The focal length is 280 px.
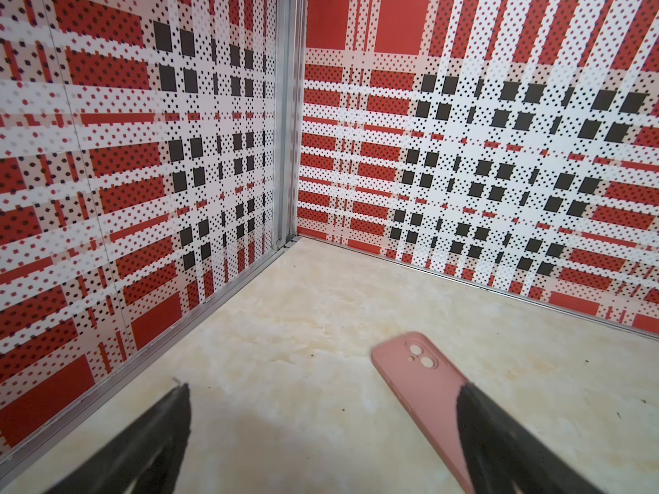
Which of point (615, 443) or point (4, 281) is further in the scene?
point (615, 443)

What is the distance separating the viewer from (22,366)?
0.23 meters

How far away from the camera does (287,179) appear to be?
20.37 inches

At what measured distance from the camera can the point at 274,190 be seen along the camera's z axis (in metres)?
0.53

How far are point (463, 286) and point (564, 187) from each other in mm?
198

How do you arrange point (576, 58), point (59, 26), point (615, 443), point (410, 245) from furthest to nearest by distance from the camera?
point (410, 245), point (576, 58), point (615, 443), point (59, 26)

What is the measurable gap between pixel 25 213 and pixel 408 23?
48.3 cm

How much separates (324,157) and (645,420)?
50.8 cm

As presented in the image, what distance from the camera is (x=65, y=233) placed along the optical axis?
0.24m

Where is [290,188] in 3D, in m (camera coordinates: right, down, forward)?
(-0.076, -0.105, 0.533)

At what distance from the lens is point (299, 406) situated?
0.822ft

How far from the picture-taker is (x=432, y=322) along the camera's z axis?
1.216 ft

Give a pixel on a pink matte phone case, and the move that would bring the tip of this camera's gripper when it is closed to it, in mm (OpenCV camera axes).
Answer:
[423,381], offset (97, 77, 190)

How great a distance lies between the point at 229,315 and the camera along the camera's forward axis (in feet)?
1.10

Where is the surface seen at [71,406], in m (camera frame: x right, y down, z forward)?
(-0.258, 0.149, 0.273)

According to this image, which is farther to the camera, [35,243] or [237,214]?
[237,214]

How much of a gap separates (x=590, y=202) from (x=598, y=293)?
149 mm

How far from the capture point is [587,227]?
0.43 meters
